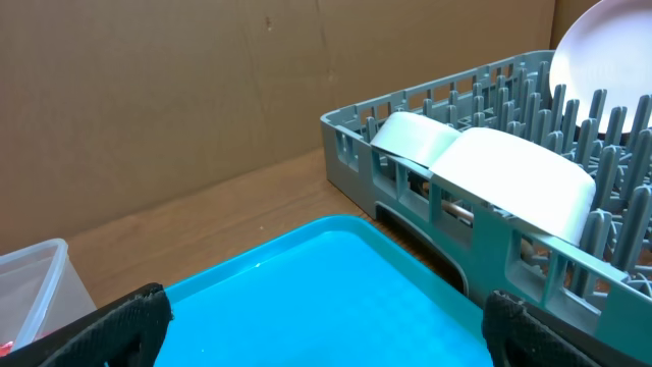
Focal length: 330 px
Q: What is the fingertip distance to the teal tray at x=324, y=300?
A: 0.227 m, roughly.
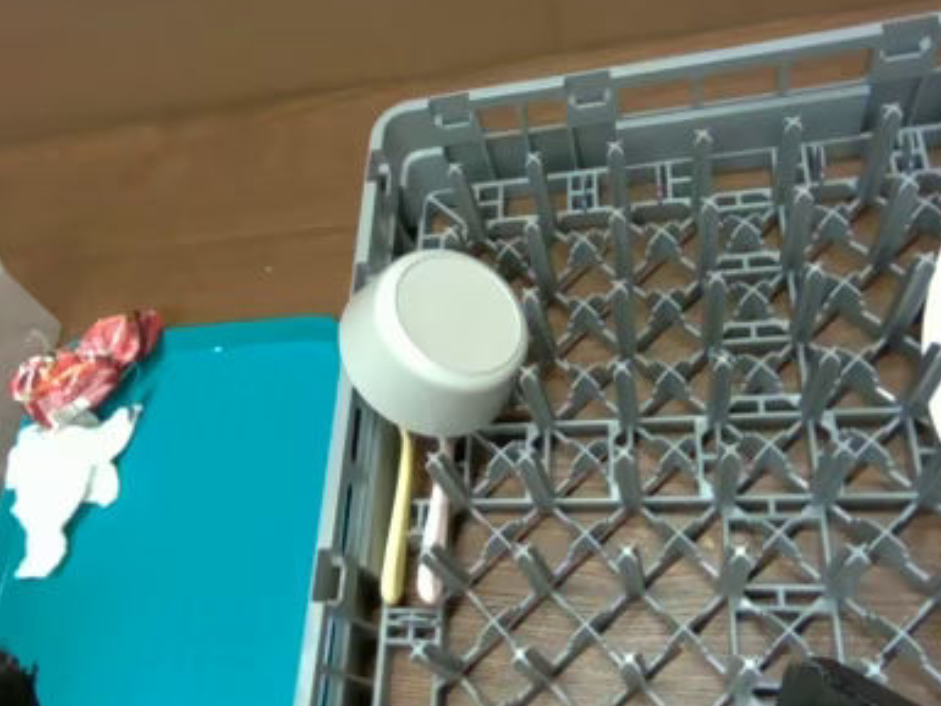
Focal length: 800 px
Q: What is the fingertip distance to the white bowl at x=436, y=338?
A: 0.365 m, roughly.
